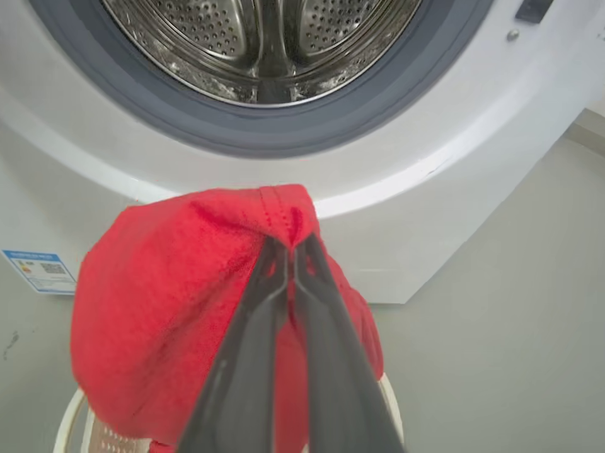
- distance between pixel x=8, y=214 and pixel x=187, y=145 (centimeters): 22.9
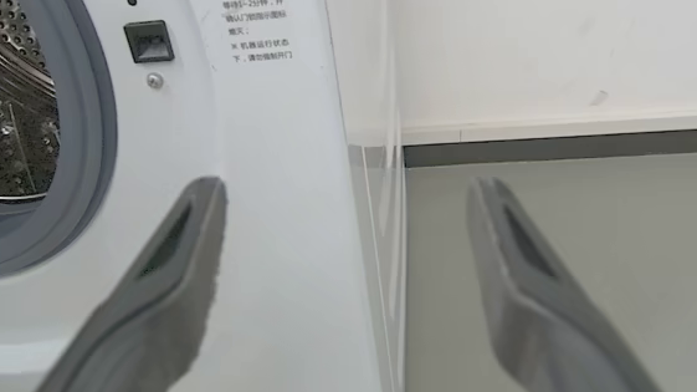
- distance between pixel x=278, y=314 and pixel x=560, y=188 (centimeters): 66.7
